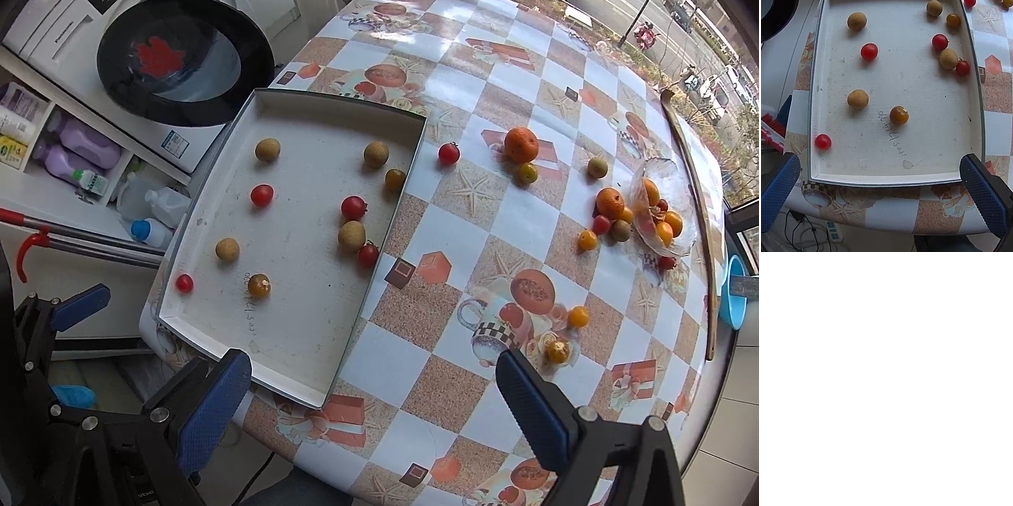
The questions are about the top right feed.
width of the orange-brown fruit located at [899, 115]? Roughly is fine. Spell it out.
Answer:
two centimetres
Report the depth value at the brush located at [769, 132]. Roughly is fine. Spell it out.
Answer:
sixty-two centimetres
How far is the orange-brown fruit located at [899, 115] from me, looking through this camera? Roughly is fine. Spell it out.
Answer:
twenty-two centimetres
